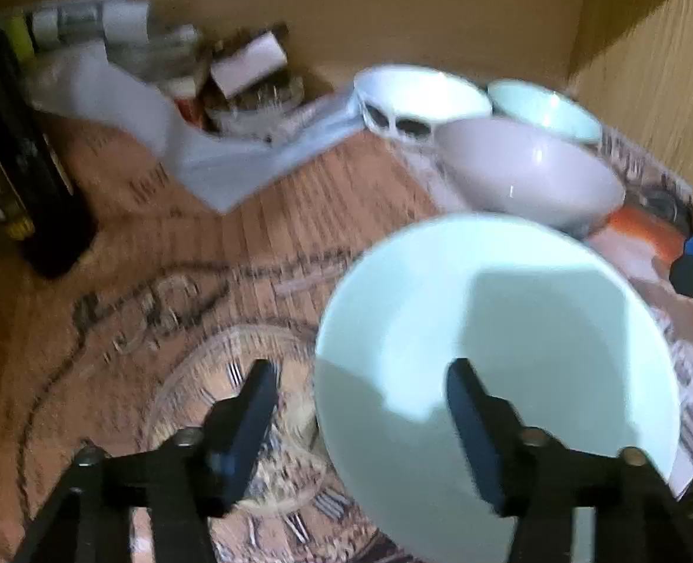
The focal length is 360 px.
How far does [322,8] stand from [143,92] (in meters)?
0.225

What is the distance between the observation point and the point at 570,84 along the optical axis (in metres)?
0.420

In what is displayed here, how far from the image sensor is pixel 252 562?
0.113 meters

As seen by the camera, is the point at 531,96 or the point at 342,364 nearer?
the point at 342,364

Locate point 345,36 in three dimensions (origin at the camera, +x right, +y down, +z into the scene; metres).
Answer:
(-0.005, -0.287, 0.356)

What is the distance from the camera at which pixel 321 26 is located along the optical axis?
341 mm

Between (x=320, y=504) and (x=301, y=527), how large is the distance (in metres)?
0.013

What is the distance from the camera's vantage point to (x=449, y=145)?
0.268 m

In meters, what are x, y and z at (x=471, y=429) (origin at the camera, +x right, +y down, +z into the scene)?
(0.033, 0.040, 0.087)

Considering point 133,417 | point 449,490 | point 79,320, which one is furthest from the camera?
point 79,320

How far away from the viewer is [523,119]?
0.392m

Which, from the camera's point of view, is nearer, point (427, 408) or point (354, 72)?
point (427, 408)

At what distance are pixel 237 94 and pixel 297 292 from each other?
23.1cm

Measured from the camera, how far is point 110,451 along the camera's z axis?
13.8cm

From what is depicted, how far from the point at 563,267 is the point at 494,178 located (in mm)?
132

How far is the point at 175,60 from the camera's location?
0.791ft

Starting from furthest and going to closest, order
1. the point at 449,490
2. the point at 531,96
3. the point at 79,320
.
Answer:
the point at 531,96 → the point at 79,320 → the point at 449,490

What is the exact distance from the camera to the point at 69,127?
0.209m

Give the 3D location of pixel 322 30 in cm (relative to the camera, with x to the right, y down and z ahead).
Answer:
(-3.1, -28.9, 34.5)

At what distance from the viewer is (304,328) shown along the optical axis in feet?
0.639

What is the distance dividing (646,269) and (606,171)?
0.290 ft

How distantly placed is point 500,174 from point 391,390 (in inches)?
9.20

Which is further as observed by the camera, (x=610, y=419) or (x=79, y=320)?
(x=79, y=320)
